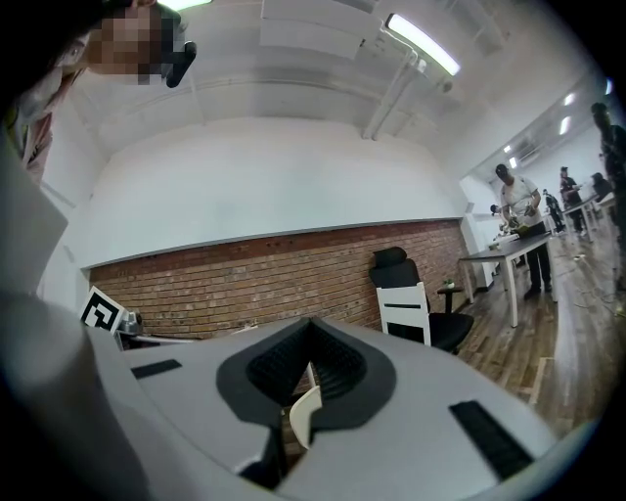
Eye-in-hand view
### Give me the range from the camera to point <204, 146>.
Approximately 115.1 cm

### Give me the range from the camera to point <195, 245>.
Approximately 95.1 cm

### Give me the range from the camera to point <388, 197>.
Approximately 148.7 cm

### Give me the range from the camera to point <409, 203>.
Approximately 155.4 cm

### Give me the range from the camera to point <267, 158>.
Approximately 126.5 cm

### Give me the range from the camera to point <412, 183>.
Approximately 168.7 cm

